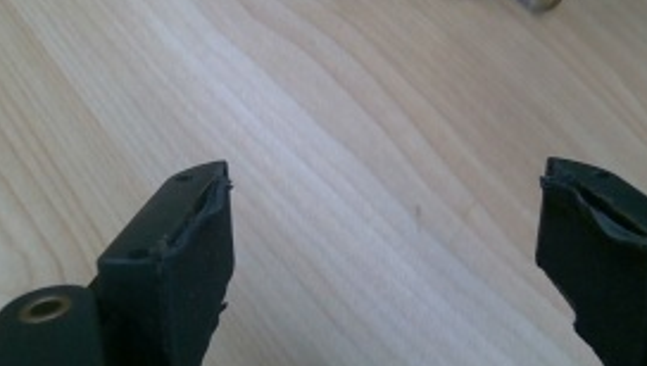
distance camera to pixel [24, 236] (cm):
14.1
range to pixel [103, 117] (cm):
16.1
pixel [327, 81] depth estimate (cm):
18.9
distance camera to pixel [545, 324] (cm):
16.8
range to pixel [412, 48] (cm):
20.7
